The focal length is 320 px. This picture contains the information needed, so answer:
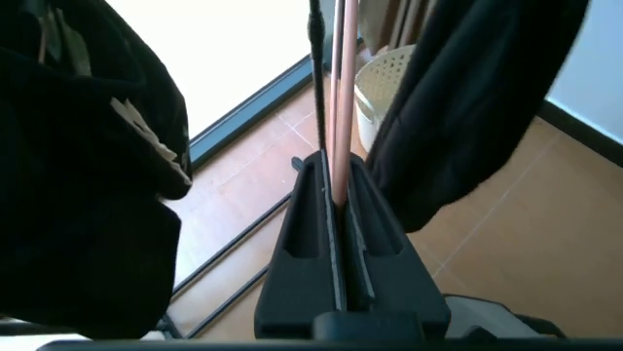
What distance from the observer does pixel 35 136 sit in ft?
0.87

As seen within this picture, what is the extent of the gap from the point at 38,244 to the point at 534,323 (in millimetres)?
1088

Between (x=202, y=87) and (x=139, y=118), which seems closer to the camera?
(x=139, y=118)

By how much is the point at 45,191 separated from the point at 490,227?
4.344 feet

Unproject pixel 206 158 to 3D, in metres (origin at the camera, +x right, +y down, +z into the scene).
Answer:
(-0.459, -0.077, 1.433)

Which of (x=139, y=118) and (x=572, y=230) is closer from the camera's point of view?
(x=139, y=118)

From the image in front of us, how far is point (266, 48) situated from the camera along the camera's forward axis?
144.7cm

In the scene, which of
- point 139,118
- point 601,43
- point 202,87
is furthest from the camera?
point 202,87

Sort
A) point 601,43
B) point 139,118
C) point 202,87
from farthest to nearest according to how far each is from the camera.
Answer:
point 202,87
point 601,43
point 139,118

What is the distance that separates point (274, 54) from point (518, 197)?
121.7cm

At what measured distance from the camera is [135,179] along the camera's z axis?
1.293ft

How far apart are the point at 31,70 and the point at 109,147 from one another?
10.8 centimetres

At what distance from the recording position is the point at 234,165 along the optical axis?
1420mm

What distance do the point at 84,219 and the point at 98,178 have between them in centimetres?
5.0

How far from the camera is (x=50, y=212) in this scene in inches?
10.95

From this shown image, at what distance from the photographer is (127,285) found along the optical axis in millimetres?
381

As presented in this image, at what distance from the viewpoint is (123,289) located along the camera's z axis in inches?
14.70

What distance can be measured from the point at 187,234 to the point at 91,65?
0.99 m

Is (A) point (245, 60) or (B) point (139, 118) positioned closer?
(B) point (139, 118)

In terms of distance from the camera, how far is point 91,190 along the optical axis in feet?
1.08

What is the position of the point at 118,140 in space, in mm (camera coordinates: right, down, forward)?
(-209, -38, 348)

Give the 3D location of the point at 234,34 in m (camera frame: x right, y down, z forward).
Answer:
(-0.306, -0.578, 1.301)

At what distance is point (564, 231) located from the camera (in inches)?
46.26
